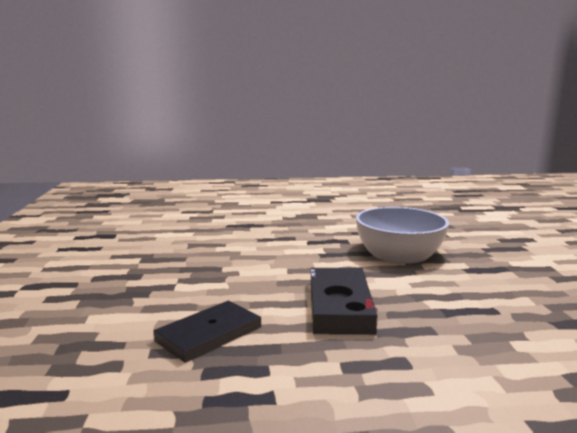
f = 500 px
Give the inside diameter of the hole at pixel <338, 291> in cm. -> 2.8
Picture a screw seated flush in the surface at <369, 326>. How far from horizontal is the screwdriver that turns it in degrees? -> 0
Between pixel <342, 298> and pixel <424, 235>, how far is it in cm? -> 16.0
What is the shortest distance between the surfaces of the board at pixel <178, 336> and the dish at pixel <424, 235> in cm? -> 19.9
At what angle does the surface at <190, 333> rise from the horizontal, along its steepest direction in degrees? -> 0
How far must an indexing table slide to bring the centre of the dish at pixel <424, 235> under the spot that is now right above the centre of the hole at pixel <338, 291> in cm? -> 18.3
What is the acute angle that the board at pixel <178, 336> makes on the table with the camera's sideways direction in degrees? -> 45
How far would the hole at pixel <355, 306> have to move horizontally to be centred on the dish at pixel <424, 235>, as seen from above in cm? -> 20.6
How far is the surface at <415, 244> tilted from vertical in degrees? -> 13
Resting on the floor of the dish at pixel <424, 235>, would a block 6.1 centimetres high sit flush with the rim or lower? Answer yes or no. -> no
